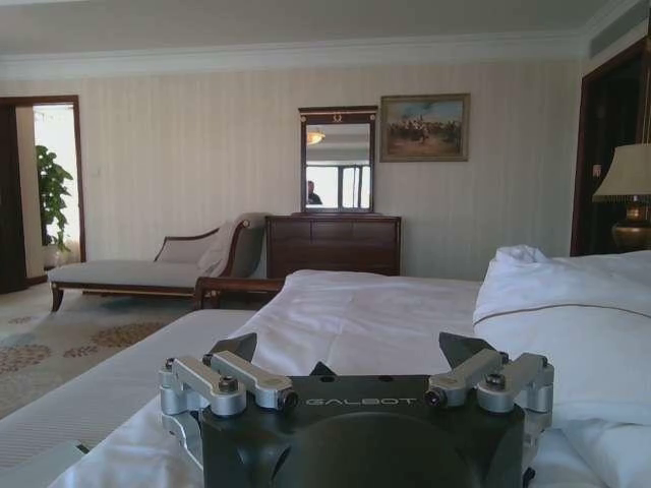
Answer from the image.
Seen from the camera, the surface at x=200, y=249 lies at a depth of 389 centimetres.
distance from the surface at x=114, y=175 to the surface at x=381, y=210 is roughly 273 centimetres
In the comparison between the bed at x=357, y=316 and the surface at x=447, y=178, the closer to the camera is the bed at x=357, y=316.
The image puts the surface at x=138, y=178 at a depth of 404 centimetres.
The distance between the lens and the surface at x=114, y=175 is 407 centimetres.
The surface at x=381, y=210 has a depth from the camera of 378 centimetres.
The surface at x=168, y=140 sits 396 centimetres from the camera.
